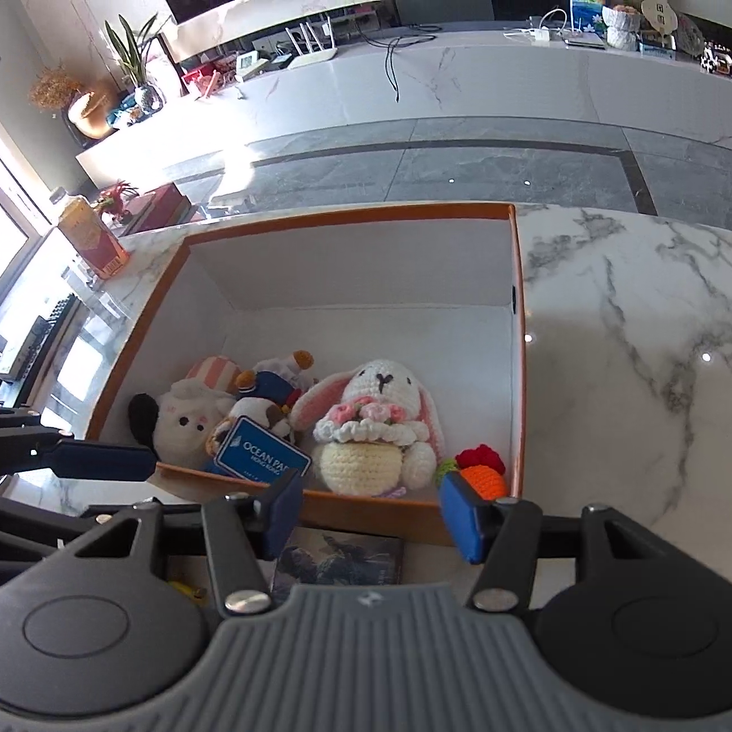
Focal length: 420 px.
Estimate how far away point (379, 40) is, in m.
1.295
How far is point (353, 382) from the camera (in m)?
0.303
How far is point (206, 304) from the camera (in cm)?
39.9
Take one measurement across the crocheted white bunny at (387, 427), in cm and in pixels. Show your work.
Real size ≈ 9.5 cm
Endpoints: (312, 455), (435, 410)
Apparent size = sqrt((435 - 312)^2 + (455 - 410)^2) = 131 px
